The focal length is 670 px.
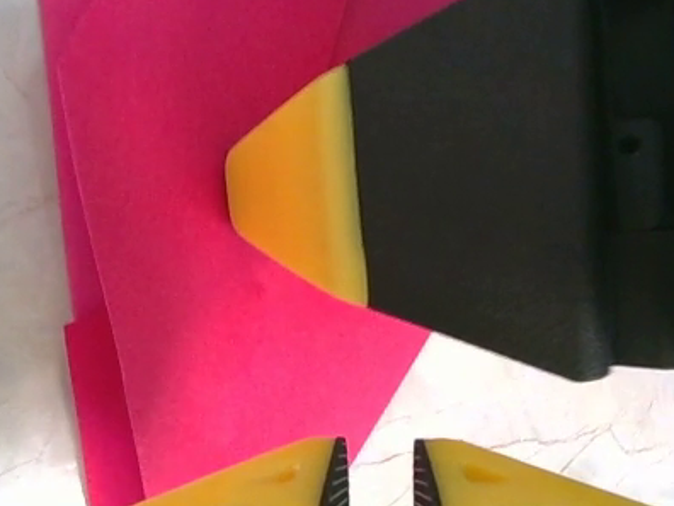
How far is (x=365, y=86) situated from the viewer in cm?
9.3

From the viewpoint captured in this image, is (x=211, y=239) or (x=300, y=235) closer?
(x=300, y=235)

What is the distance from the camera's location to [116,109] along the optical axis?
0.114 m

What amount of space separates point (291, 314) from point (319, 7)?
0.063 meters

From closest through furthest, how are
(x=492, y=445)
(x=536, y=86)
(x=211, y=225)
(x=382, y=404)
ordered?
(x=536, y=86) < (x=211, y=225) < (x=382, y=404) < (x=492, y=445)

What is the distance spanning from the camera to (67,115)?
0.362 ft

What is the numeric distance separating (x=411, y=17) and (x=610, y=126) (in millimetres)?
73

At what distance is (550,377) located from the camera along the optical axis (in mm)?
189

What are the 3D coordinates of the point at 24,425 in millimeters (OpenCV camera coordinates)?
(-51, 28, 114)

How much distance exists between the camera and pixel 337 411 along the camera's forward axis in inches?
5.86

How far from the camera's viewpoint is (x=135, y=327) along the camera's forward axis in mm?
121

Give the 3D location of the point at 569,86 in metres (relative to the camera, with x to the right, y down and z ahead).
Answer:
(0.029, -0.021, 0.082)

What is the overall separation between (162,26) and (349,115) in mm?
44

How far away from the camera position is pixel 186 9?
0.119 meters

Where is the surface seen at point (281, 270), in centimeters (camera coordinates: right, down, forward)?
(-1.1, 0.3, 13.6)

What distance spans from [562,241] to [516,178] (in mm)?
10

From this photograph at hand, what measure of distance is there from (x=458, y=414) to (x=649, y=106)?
10.2cm

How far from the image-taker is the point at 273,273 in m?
0.135

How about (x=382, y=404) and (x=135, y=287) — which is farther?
(x=382, y=404)

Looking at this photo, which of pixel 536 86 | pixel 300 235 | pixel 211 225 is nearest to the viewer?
pixel 536 86

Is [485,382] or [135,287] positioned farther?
[485,382]

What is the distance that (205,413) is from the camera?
0.131m
